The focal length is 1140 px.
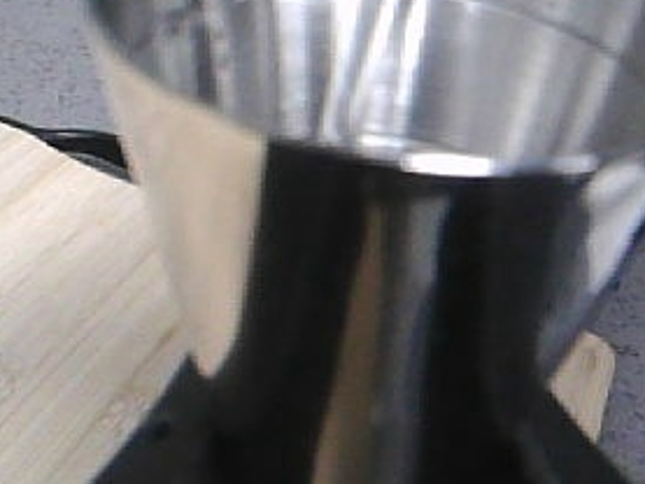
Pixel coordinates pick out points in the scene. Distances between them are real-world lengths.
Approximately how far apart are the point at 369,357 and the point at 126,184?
26.3 centimetres

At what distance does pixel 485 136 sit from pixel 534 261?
0.107ft

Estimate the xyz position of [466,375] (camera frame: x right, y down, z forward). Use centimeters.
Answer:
(0.9, 0.9, 7.7)

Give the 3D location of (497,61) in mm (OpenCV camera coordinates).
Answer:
(15, -15, 97)

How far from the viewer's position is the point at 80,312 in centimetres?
28.1

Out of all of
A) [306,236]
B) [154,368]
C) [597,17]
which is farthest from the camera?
[154,368]

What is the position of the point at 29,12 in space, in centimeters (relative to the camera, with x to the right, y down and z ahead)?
(-11.5, -9.0, 44.6)

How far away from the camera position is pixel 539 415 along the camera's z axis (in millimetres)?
100

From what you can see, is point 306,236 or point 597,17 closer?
point 306,236

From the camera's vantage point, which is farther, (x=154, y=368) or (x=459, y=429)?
(x=154, y=368)

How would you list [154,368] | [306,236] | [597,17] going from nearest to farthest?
[306,236] → [597,17] → [154,368]

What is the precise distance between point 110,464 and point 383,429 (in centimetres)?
2.4

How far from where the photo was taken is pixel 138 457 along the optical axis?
0.093 meters

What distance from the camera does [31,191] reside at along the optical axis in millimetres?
318

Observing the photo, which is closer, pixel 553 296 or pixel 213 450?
pixel 553 296

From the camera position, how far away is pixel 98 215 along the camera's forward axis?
31.4 centimetres

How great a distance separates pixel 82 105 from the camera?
396 millimetres

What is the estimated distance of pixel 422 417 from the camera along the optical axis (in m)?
0.080

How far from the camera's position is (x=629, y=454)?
298 millimetres

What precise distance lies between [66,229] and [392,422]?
0.239m

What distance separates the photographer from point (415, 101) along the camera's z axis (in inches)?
3.96
